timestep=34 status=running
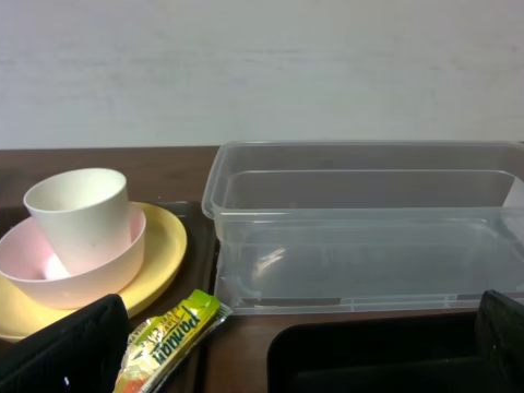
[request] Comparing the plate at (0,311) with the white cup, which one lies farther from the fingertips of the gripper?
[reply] The plate.
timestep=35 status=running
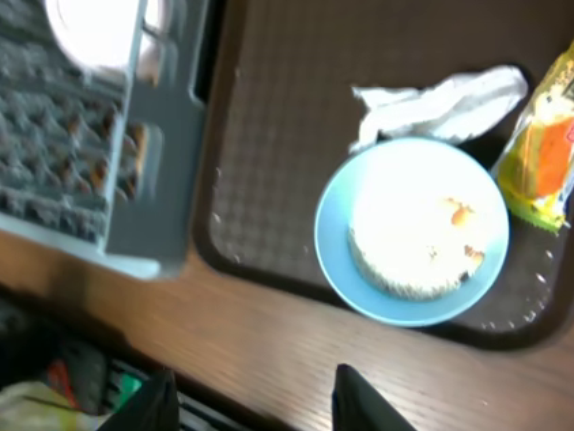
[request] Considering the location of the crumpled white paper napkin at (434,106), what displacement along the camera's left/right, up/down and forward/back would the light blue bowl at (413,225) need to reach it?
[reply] Right 9 mm; up 81 mm; back 15 mm.
